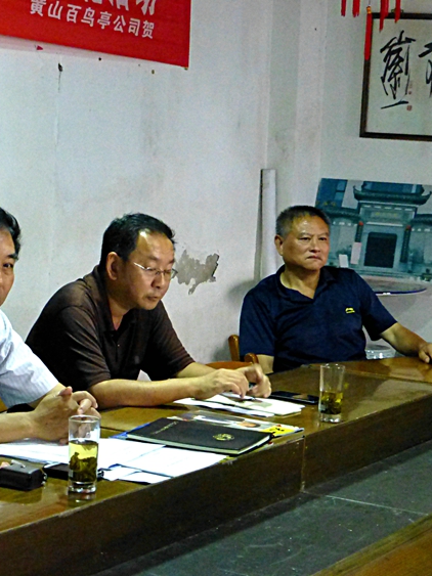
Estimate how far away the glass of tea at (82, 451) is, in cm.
265.1
